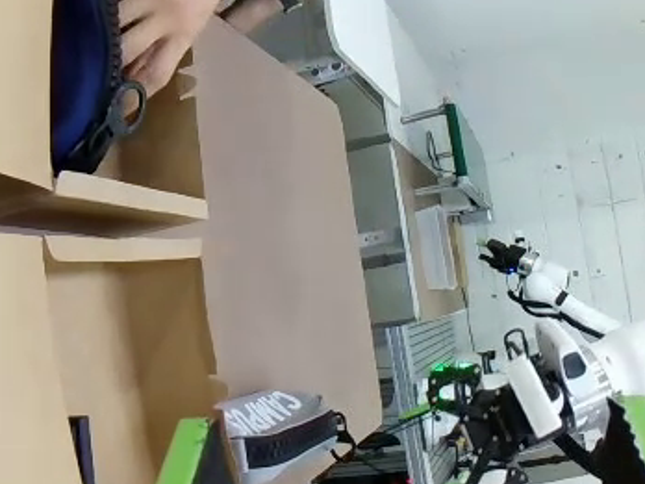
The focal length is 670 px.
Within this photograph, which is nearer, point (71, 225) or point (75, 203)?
point (75, 203)

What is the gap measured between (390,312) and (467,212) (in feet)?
1.652

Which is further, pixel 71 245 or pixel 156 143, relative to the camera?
pixel 156 143

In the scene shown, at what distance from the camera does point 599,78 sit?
10.577 feet

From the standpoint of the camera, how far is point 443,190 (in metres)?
2.181

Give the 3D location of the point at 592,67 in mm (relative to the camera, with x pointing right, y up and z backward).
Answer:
(1399, 923, -3245)

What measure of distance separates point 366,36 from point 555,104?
6.531ft

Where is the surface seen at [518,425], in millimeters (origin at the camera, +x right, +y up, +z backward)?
(190, -181, -625)

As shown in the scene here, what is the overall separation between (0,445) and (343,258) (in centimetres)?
87.1

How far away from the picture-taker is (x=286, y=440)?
2.043ft

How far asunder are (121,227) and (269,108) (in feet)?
1.450

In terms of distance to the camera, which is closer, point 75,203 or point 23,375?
point 23,375

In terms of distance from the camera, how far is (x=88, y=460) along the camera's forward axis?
0.439 meters

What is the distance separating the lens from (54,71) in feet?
1.331

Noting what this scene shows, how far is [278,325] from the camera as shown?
853 mm

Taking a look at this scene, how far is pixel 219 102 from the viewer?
2.569 feet

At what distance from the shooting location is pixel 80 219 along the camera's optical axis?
0.473 meters

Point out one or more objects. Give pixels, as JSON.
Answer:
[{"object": "pouch", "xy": [277, 421]}]
